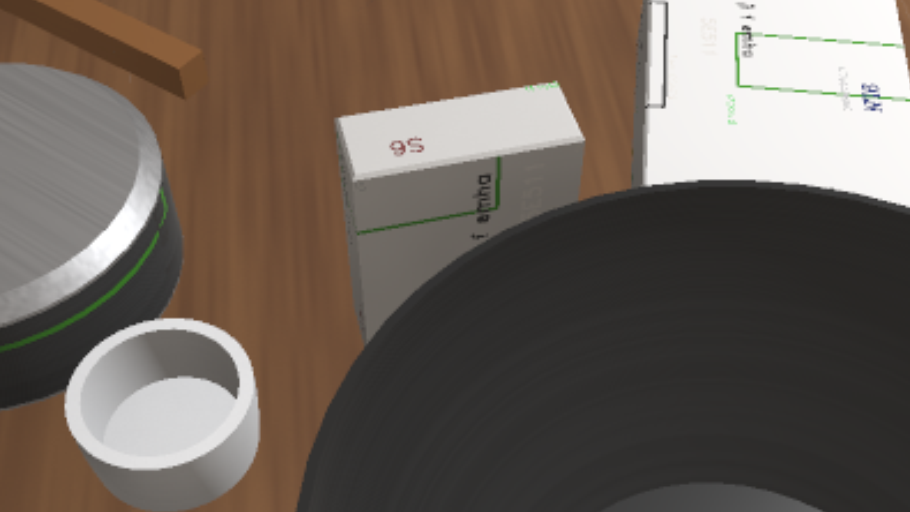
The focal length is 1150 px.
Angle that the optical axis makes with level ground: 47 degrees
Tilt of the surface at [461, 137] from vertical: 90 degrees
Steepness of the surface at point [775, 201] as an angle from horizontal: 81 degrees
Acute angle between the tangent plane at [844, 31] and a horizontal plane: 0 degrees
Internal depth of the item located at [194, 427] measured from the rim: 1.6 cm
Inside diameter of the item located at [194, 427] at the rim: 3.2 cm
